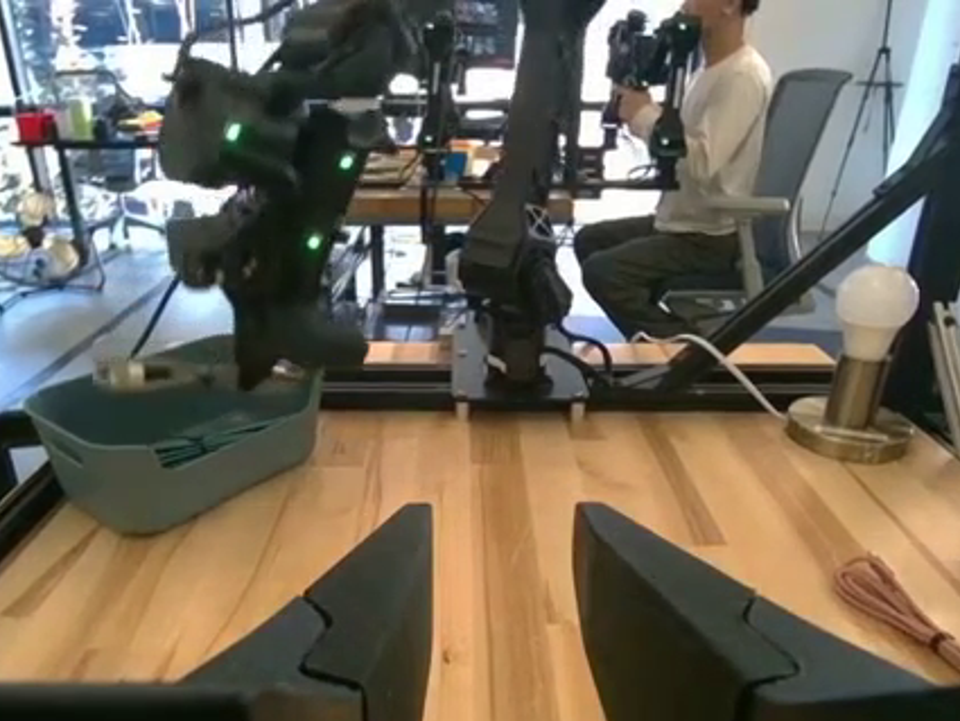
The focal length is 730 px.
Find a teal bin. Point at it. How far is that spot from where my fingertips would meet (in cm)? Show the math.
Where the fingertips would meet: at (508, 542), depth: about 11.0 cm
Teal bin: at (172, 478), depth: about 50.1 cm
Forward = object depth - fingertip depth = 50.1 - 11.0 = 39.1 cm
Right of the fingertips: about -19.4 cm
Down from the fingertips: about 2.5 cm
Distance = sqrt(forward^2 + right^2 + down^2) = sqrt(39.1^2 + (-19.4)^2 + 2.5^2) = 43.7 cm
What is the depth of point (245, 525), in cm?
53.1
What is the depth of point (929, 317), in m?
0.65
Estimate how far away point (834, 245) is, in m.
0.63
